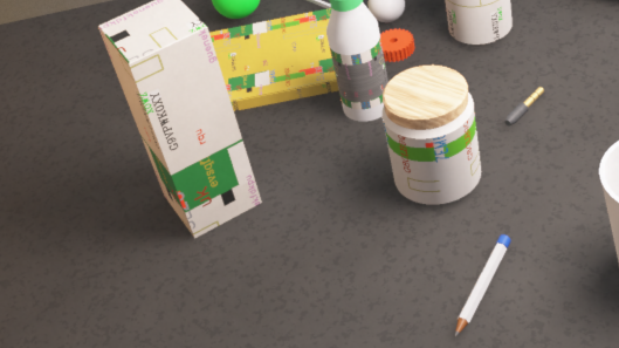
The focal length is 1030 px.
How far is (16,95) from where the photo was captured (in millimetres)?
1152

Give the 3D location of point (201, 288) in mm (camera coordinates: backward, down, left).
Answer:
(-880, 97, 91)

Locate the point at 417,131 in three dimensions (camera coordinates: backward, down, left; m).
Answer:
(-0.842, -0.035, -0.088)

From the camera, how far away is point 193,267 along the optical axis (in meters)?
0.90

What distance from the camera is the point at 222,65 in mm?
1095

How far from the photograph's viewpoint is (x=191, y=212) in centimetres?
90.8

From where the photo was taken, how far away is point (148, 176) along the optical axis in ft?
3.29

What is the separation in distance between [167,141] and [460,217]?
10.07 inches

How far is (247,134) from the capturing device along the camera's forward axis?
3.352 feet

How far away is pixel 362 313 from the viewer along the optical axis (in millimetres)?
826

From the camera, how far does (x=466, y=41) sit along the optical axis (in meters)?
1.05
